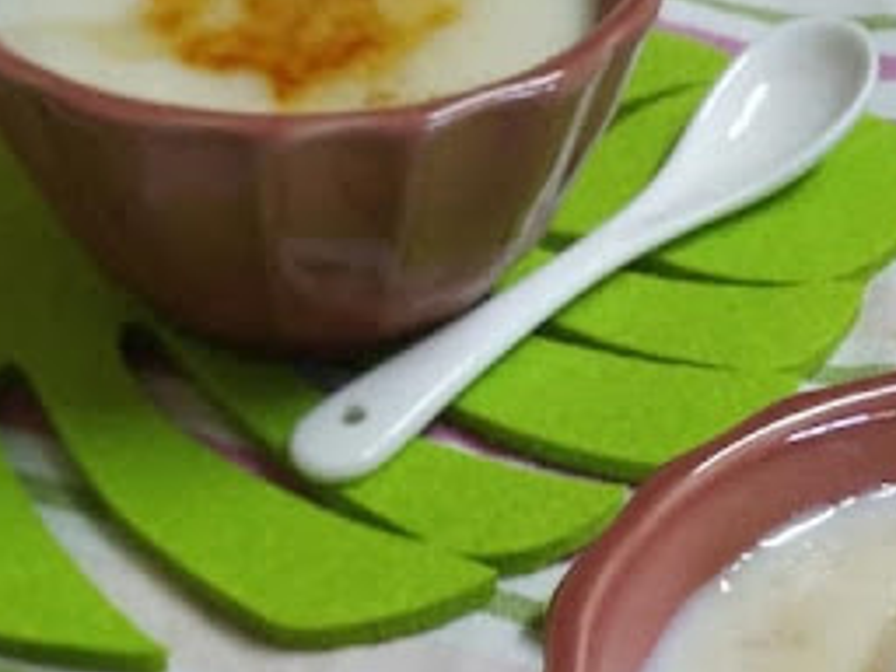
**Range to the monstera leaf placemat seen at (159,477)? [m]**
0.430 m

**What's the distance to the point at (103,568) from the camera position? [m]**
0.423 m

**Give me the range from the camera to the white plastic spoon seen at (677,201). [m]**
0.466 m

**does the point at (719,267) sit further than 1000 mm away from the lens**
no

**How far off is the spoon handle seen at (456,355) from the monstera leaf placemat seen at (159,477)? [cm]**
4.7 cm

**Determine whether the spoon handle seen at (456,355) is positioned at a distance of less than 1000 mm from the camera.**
yes

